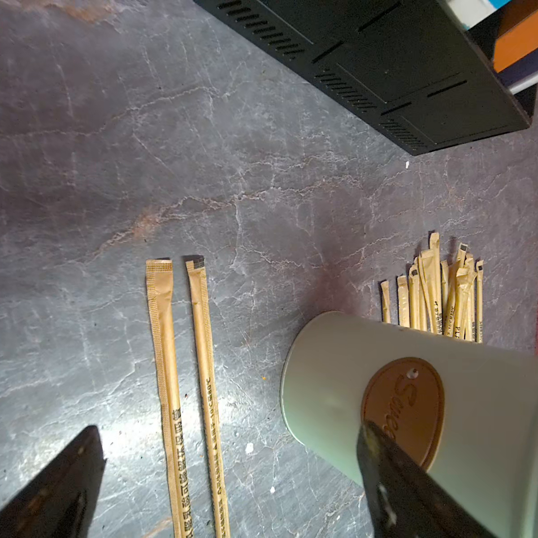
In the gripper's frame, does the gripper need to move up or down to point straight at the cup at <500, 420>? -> down
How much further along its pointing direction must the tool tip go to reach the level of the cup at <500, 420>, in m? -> 0.025 metres
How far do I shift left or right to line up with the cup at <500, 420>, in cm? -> right 11.6 centimetres
